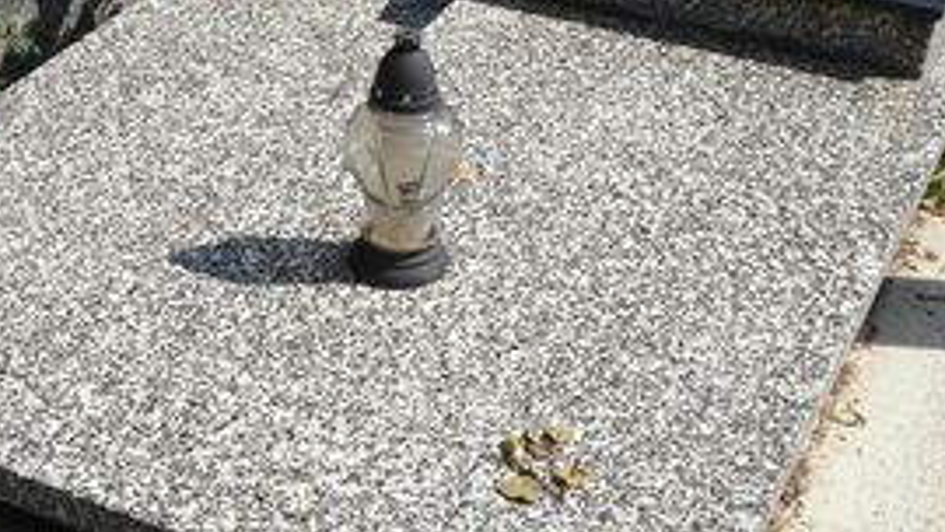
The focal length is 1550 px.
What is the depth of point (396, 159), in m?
1.609
